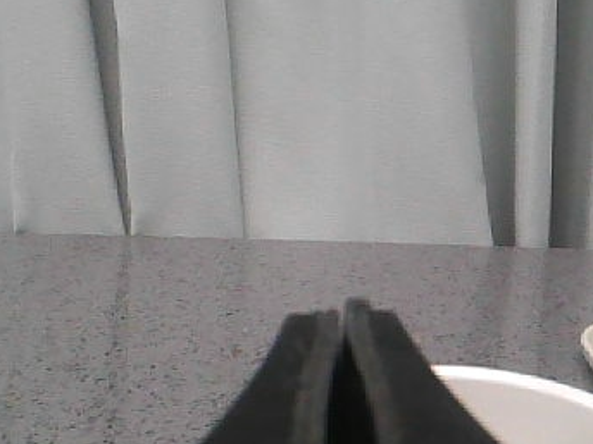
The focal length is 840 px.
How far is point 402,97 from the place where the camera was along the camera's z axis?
2.021 feet

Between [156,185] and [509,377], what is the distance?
0.458 meters

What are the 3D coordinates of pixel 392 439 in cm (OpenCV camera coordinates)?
(0.9, 2.1, 8.2)

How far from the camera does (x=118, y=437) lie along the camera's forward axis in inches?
14.46

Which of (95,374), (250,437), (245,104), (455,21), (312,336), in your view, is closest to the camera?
(250,437)

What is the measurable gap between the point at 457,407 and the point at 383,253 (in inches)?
20.86

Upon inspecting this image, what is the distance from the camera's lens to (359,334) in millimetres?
110

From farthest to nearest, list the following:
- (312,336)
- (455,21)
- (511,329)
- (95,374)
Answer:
(455,21), (511,329), (95,374), (312,336)

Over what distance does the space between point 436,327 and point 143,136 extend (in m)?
0.272

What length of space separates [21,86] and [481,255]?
360mm

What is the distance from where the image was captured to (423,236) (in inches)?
25.52

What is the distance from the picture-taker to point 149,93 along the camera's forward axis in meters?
0.619

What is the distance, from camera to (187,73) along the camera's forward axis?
615mm

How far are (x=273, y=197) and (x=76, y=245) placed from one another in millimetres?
149

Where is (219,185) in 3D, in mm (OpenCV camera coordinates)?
(-58, -28, 645)

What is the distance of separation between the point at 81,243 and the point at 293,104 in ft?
0.620

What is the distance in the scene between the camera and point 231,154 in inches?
25.19

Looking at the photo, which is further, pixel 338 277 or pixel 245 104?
pixel 245 104

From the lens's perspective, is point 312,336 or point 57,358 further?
point 57,358

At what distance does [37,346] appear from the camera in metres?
0.459

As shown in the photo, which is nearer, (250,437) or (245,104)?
(250,437)

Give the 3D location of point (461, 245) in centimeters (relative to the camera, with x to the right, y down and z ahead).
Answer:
(12.6, 1.8, 64.5)

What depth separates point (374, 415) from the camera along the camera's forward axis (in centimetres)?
8.8
